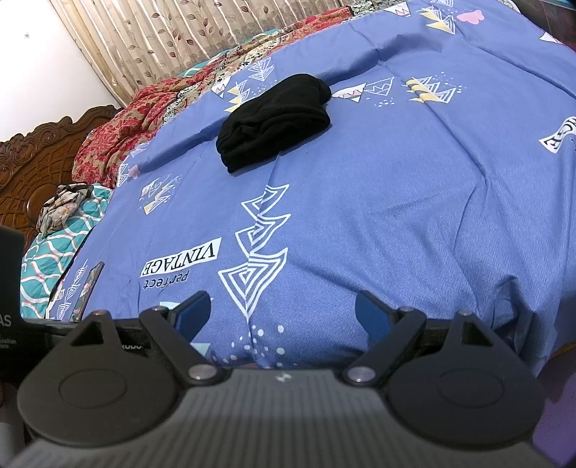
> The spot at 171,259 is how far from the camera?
380 mm
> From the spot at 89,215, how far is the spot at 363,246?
971 mm
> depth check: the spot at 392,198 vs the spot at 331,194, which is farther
the spot at 331,194
